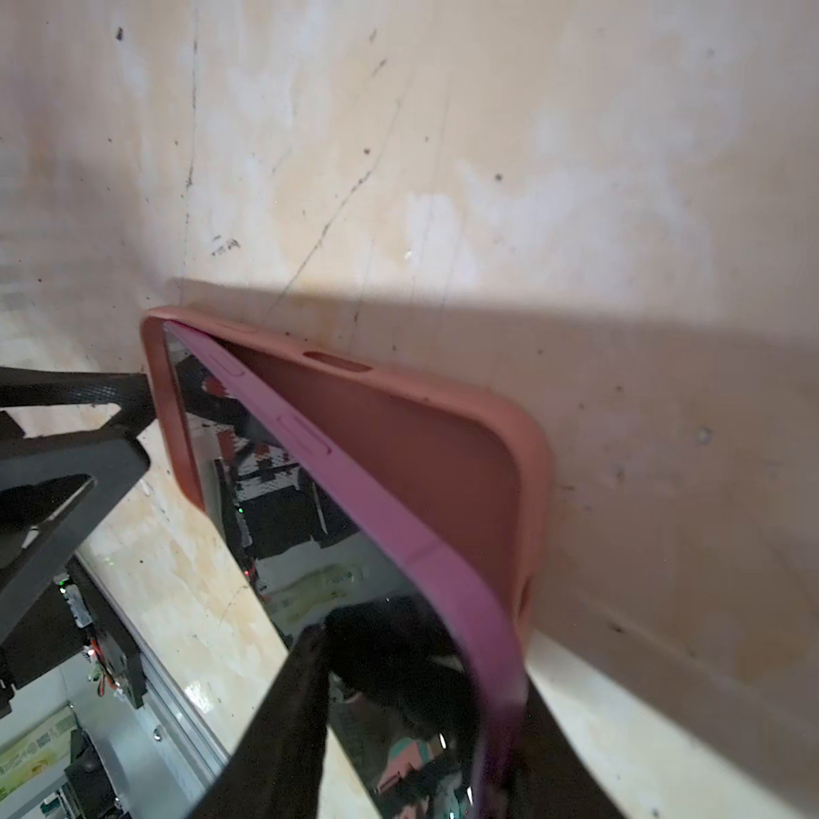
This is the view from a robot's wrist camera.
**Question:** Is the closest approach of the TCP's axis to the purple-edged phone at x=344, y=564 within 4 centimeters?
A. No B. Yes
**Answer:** B. Yes

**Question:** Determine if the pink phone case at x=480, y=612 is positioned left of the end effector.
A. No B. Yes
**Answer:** A. No

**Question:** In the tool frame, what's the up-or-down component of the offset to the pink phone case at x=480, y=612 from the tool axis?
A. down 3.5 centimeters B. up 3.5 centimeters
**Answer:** B. up 3.5 centimeters

